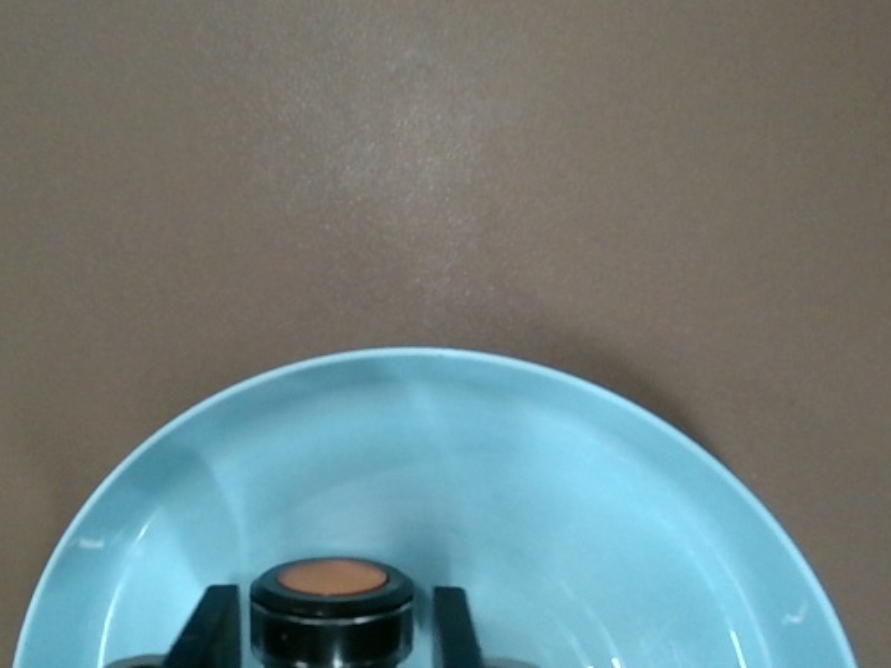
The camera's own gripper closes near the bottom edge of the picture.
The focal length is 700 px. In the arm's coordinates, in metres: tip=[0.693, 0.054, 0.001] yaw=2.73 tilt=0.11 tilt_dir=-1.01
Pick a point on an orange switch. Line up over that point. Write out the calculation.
Orange switch: at (330, 616)
Where the gripper would land: (333, 649)
Error right in the picture ≈ 0.004 m
Error up in the picture ≈ 0.018 m
Picture right, in the arm's axes = (cos(yaw), sin(yaw)) = (cos(2.73), sin(2.73)) = (-0.916, 0.400)
Picture up, in the arm's axes = (-sin(yaw), cos(yaw)) = (-0.400, -0.916)
Move = error right × picture right + error up × picture up = 0.004 × (-0.916, 0.400) + 0.018 × (-0.400, -0.916) = (-0.011, -0.015) m
Target = tip + move = (0.693, 0.054) + (-0.011, -0.015) = (0.682, 0.039) m
Distance to move = √((-0.011)² + (-0.015)²) = 0.019 m
Lined up to begin with (within 0.02 m)? 0.019 < 0.02, so yes
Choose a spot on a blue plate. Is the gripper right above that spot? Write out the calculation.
Blue plate: at (552, 484)
Where the gripper would land: (333, 649)
Error right in the picture ≈ 0.050 m
Error up in the picture ≈ 0.039 m
Picture right, in the arm's axes = (cos(yaw), sin(yaw)) = (cos(2.73), sin(2.73)) = (-0.916, 0.400)
Picture up, in the arm's axes = (-sin(yaw), cos(yaw)) = (-0.400, -0.916)
Move = error right × picture right + error up × picture up = 0.050 × (-0.916, 0.400) + 0.039 × (-0.400, -0.916) = (-0.061, -0.016) m
Target = tip + move = (0.693, 0.054) + (-0.061, -0.016) = (0.632, 0.038) m
Distance to move = √((-0.061)² + (-0.016)²) = 0.063 m
Lined up (within 0.02 m)? 0.063 ≥ 0.02, so no
